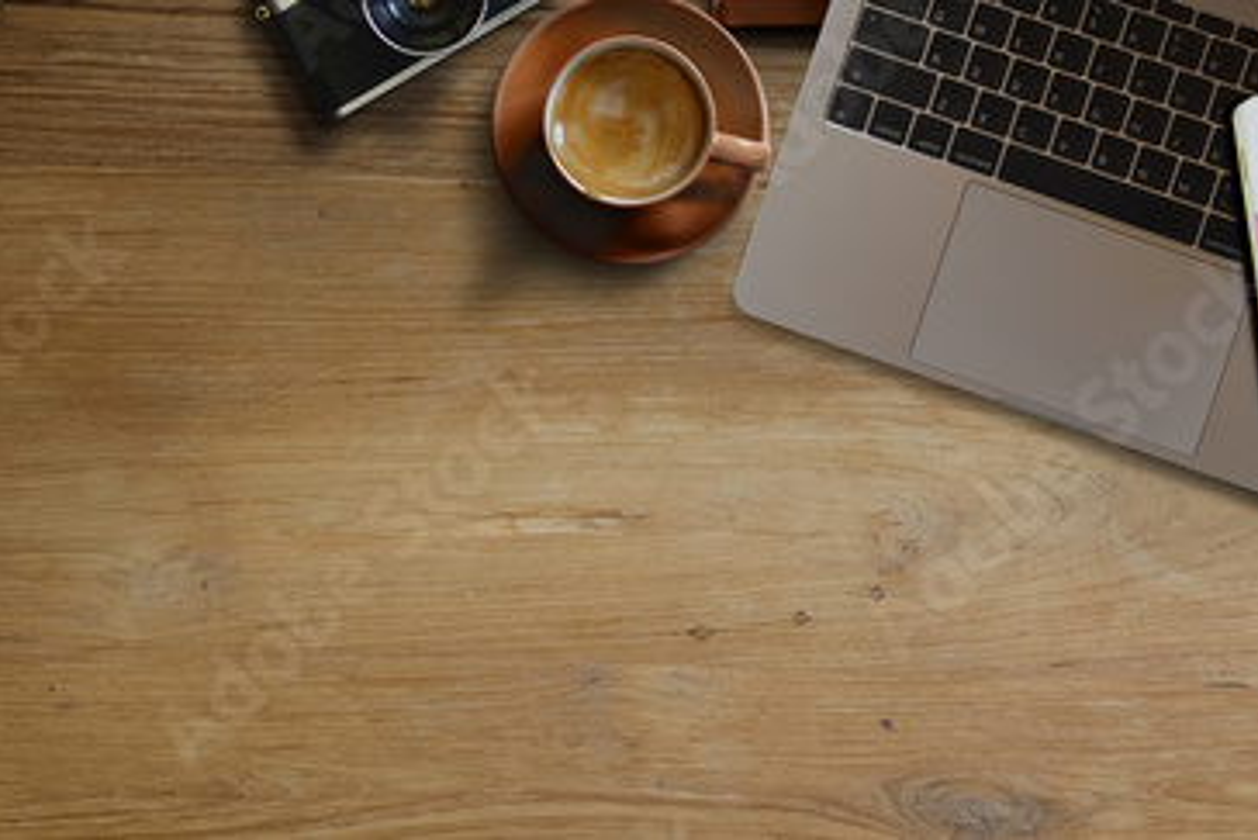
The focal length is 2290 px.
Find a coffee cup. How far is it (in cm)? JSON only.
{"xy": [637, 122], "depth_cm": 101.5}
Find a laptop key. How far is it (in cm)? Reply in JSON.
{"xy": [1100, 195], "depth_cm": 100.7}
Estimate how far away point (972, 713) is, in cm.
103.8
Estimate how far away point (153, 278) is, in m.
1.024
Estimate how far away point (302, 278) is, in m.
1.025
